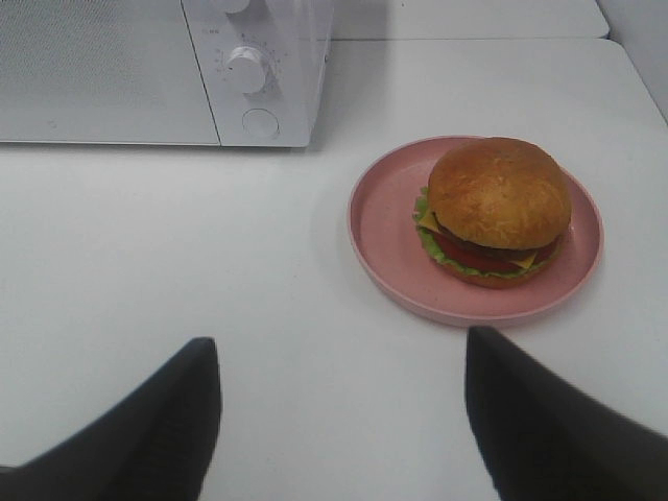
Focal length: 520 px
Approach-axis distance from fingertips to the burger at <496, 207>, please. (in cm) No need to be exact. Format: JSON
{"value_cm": 24}
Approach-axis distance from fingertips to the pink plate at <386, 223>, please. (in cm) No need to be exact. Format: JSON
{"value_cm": 34}
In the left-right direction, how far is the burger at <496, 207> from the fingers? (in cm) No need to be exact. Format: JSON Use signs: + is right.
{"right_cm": 12}
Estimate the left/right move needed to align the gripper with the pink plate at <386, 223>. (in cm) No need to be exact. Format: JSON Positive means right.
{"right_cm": 5}
